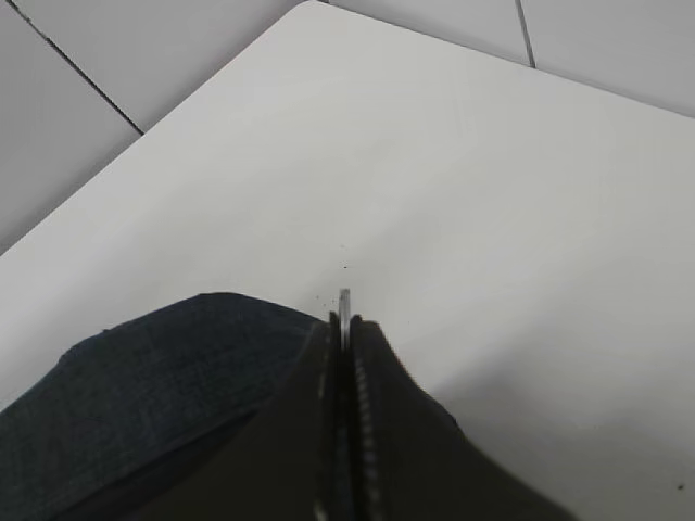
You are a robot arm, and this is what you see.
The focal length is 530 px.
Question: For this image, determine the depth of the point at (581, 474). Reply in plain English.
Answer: The point at (581, 474) sits 249 millimetres from the camera.

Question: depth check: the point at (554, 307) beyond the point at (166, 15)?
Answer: No

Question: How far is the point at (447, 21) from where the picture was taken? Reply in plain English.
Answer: The range from the camera to the point at (447, 21) is 507 millimetres.

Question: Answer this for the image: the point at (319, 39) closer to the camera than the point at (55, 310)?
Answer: No

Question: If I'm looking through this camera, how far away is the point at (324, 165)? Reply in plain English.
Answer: Along the camera's viewing axis, the point at (324, 165) is 490 millimetres out.

